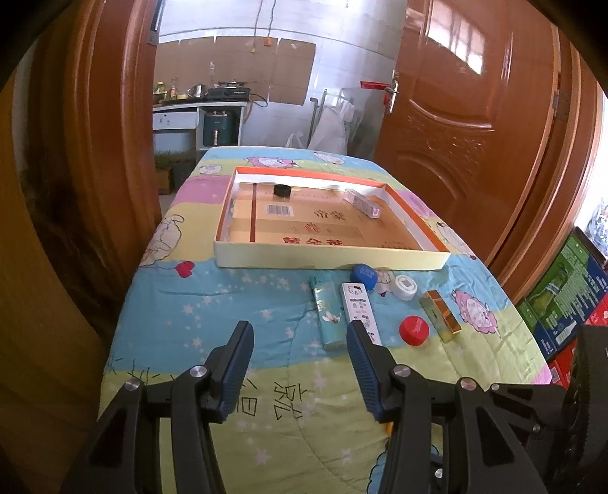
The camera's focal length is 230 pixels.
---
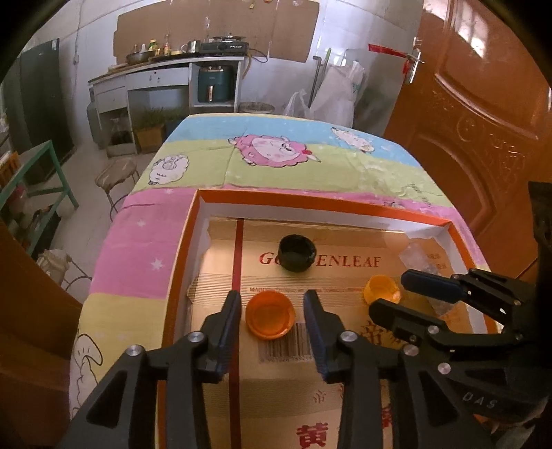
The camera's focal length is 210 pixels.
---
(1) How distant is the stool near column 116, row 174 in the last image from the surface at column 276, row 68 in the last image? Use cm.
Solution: 146.3
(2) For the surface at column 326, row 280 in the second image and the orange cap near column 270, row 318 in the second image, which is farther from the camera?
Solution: surface at column 326, row 280 in the second image
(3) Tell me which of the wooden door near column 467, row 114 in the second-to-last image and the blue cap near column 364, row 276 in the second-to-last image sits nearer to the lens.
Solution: blue cap
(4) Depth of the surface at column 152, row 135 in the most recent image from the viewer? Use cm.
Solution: 128.7
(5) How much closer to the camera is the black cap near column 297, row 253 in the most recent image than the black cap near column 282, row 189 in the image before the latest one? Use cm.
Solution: 19.8
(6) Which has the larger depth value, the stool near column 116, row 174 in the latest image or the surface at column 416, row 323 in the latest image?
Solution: stool near column 116, row 174 in the latest image
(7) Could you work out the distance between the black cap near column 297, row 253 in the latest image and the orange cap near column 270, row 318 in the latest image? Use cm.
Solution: 6.0
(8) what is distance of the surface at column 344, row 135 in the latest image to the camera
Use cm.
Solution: 39.0
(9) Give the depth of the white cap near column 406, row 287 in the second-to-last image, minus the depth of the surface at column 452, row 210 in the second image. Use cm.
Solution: -5.5
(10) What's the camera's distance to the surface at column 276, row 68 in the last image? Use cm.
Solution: 132.4
